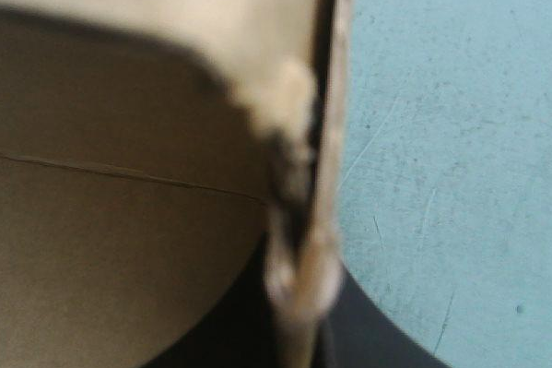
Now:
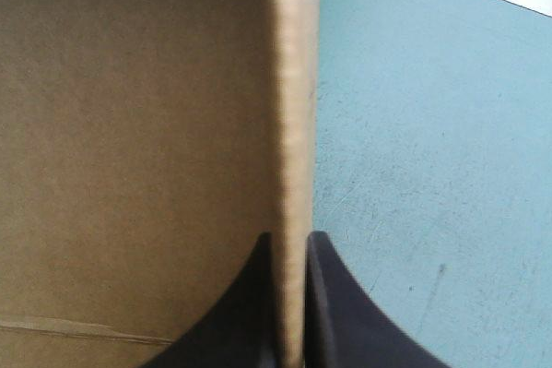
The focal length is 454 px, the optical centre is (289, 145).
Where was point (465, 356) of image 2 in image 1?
out of view
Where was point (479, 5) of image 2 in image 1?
out of view
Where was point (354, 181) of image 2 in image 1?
[370, 124]
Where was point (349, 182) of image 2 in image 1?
[362, 127]
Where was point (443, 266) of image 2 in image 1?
out of view
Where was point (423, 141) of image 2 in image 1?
[480, 31]
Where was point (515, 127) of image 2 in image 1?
out of view
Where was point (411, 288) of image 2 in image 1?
[520, 308]
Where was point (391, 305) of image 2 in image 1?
[489, 351]
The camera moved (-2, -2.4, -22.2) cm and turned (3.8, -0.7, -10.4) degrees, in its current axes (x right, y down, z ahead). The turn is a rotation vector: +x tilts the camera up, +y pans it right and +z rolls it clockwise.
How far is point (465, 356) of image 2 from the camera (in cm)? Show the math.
Match in image 1: out of view, so can't triangulate
Depth ≈ 41.5 cm
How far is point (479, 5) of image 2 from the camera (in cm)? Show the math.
Match in image 1: out of view, so can't triangulate
Depth ≈ 58.1 cm
